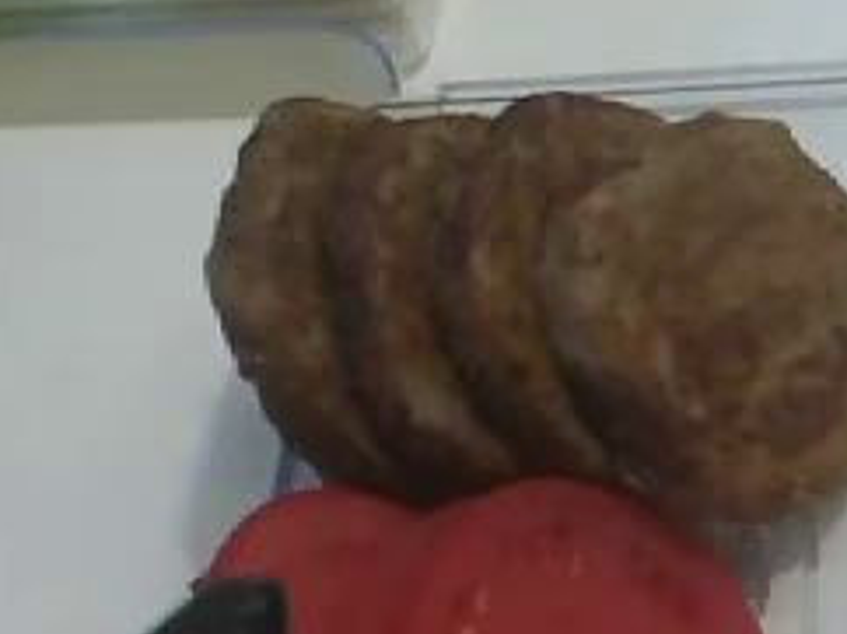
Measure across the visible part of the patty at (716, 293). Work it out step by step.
Real span ~ 7.9 cm
Edge pixels: (642, 164), (831, 491)
Span in pixels = sqrt((831 - 642)**2 + (491 - 164)**2) = 378 px
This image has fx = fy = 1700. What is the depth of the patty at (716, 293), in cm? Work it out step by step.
Depth = focal length * real span / span in pixels = 1700 * 7.9 / 378 = 35.5 cm
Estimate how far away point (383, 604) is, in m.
0.324
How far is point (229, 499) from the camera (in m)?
0.398
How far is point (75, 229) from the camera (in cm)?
45.5
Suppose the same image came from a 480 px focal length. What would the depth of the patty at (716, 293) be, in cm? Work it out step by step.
Depth = focal length * real span / span in pixels = 480 * 7.9 / 378 = 10.0 cm
